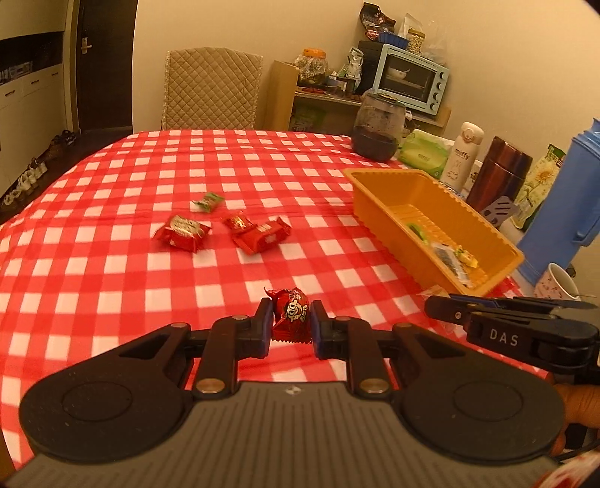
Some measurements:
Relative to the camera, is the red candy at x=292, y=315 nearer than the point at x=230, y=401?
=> No
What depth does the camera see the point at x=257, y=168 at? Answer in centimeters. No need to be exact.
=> 51 centimeters
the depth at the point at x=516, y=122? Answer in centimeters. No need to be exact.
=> 85 centimeters
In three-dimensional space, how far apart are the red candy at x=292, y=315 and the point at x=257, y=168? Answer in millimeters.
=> 418 millimeters
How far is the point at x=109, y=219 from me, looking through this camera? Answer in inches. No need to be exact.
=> 13 inches
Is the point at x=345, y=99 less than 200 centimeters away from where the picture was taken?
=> Yes
